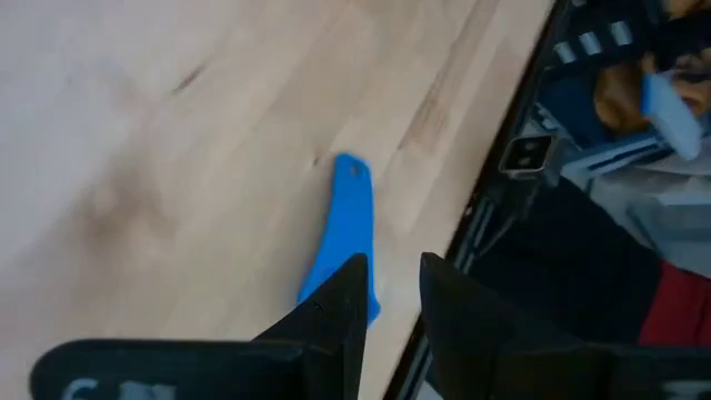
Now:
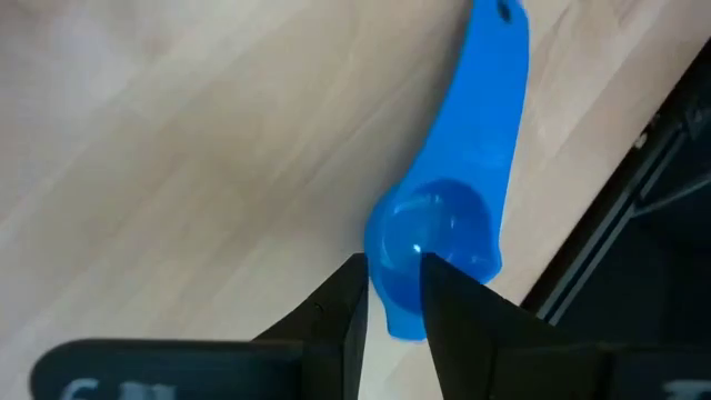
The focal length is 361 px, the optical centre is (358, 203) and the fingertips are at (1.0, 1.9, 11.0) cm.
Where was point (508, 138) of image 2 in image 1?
[365, 239]
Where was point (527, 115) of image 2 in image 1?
[378, 221]
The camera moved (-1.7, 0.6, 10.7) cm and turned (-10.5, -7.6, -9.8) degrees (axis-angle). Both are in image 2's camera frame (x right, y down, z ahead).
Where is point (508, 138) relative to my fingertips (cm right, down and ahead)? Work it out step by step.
Same point in image 1: (365, 239)
Lens distortion: small
Corrected for the turn = (365, 239) rotated by (10.5, 7.6, 9.8) degrees = (413, 178)
Parallax in x = 413 - 508 = -95 px
Pixels from centre = 413 - 358 = 55 px
Depth = (focal length * move right - pixels from centre * move ahead) / parallax = (361 * (-1.7) - 55 * 10.7) / (-95) = (-613.7 - 588.5) / (-95) = -1202.2 / (-95) = 12.7 cm
Right of the camera = (x - centre x) * depth / focal length = (508 - 358) * 12.7 / 361 = 5.3 cm
Down from the camera = (y - centre y) * depth / focal length = (138 - 203) * 12.7 / 361 = -2.3 cm
From the fingertips = (right, down, depth) - fingertips = (5.3, -2.3, 12.7) - (1.0, 1.9, 11.0) = (4.3, -4.2, 1.7) cm
Would closing now pinch that exact spot? no
